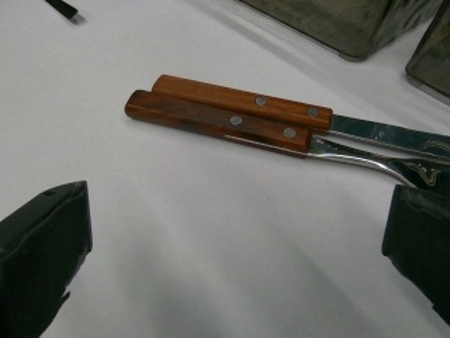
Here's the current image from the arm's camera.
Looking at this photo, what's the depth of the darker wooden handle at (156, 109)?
15.9 cm
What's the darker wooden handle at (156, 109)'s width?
1.4 cm
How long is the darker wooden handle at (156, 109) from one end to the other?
9.5 cm
